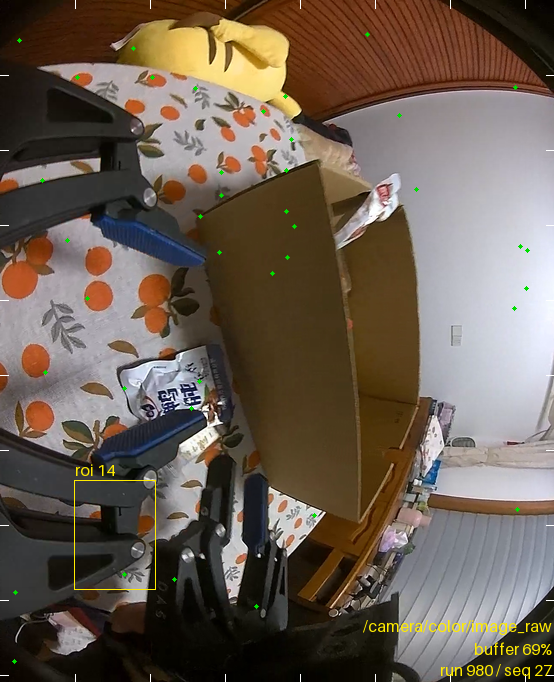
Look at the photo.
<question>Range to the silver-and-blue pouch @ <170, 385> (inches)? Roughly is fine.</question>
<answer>It's roughly 7 inches from the lens.</answer>
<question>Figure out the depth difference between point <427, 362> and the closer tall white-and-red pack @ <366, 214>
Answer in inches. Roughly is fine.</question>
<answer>Around 67 inches deeper.</answer>
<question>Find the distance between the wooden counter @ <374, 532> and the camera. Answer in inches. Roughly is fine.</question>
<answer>Close to 40 inches.</answer>
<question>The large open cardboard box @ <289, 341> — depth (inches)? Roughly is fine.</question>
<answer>I'd estimate 7 inches.</answer>
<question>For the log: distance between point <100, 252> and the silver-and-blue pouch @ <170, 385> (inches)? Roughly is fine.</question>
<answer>roughly 4 inches</answer>
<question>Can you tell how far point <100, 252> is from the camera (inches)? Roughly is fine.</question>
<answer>About 6 inches from the camera.</answer>
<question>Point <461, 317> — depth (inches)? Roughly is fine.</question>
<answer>63 inches, roughly.</answer>
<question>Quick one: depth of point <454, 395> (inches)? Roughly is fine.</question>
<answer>Maybe 71 inches.</answer>
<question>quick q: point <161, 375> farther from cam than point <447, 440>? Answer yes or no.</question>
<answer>No</answer>
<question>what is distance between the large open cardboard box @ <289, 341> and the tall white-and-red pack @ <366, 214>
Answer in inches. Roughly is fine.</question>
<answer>Just about 6 inches.</answer>
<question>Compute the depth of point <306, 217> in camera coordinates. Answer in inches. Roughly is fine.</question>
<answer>5 inches from the camera.</answer>
